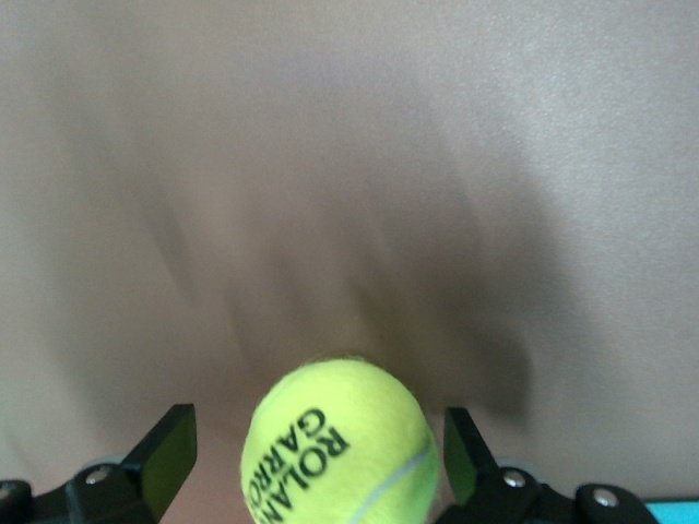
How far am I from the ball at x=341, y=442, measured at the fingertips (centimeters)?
4.4 centimeters
